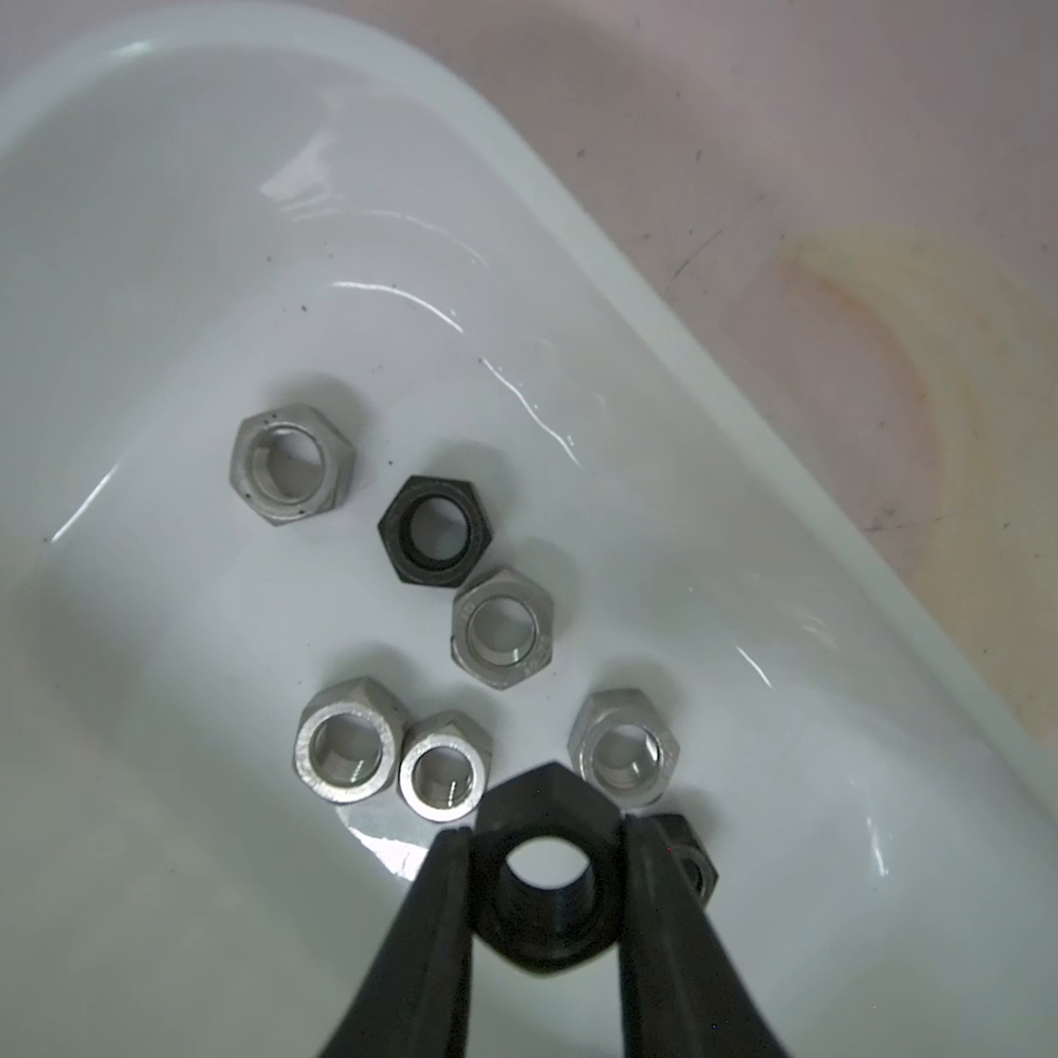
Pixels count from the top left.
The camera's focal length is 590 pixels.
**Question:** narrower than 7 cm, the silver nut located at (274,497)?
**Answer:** yes

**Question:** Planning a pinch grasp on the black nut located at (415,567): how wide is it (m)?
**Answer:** Maybe 0.026 m.

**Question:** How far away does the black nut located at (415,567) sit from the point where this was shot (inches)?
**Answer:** That's 5.3 in.

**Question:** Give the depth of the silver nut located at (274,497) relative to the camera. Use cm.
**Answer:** 13.5 cm from the camera.

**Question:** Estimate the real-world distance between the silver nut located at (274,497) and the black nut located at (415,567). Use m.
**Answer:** That's roughly 0.035 m.

